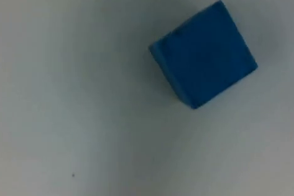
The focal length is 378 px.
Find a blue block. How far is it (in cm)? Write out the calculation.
Position in the image: (204, 53)
Opposite edges: (183, 24), (226, 88)
Apparent size = √((226 − 183)² + (88 − 24)²) = 77 px
Physical size ≈ 4.9 cm
Depth = focal length × physical size / apparent size = 378 × 4.9 / 77 = 24.1 cm
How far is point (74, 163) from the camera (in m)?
0.291
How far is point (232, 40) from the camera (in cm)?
23.6
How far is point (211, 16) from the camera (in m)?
0.234
